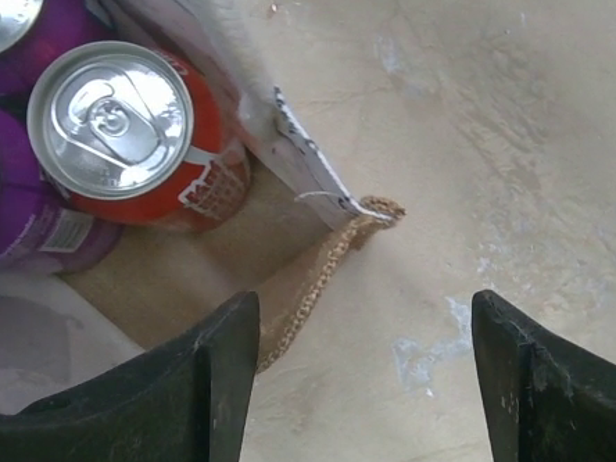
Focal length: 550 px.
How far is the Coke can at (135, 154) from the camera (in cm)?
19.1
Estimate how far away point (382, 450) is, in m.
0.299
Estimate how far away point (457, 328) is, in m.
0.307
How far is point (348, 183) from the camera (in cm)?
30.5
